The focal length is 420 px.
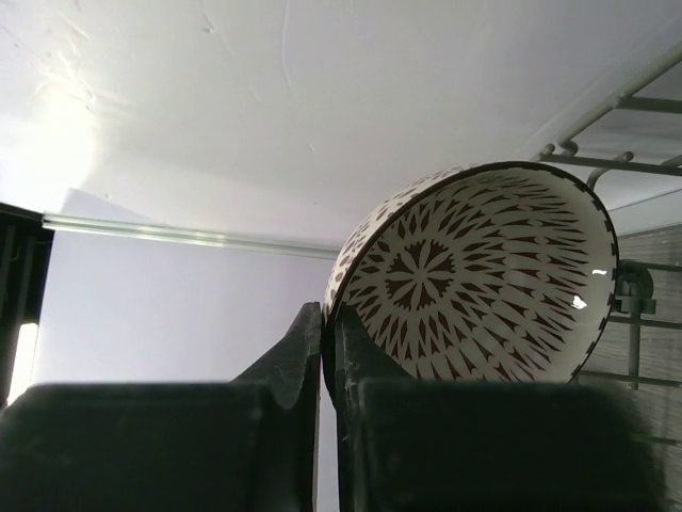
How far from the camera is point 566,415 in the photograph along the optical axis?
3.3 cm

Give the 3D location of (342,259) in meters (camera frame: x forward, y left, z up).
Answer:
(0.134, -0.002, 0.000)

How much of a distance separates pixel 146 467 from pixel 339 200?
0.398 meters

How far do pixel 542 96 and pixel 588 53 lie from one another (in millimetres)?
31

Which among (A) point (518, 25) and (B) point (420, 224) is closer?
(A) point (518, 25)

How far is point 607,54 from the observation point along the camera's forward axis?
0.133 m

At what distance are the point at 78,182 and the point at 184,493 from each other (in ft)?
1.908

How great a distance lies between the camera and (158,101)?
0.223m

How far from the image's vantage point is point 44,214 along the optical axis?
36.75 inches

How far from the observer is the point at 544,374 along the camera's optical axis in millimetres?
167

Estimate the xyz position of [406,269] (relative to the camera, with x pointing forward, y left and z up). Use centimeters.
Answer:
(16.7, -2.8, -0.3)

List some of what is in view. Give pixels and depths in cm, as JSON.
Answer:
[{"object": "bowl", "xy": [480, 277], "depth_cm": 17.4}]

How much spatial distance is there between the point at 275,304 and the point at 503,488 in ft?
3.059

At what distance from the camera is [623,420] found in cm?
3.3

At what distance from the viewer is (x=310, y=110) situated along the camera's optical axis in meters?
0.210

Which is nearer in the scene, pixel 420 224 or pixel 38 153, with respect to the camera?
pixel 420 224

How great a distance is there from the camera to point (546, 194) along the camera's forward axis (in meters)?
0.144

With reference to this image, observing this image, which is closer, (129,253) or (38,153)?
(38,153)
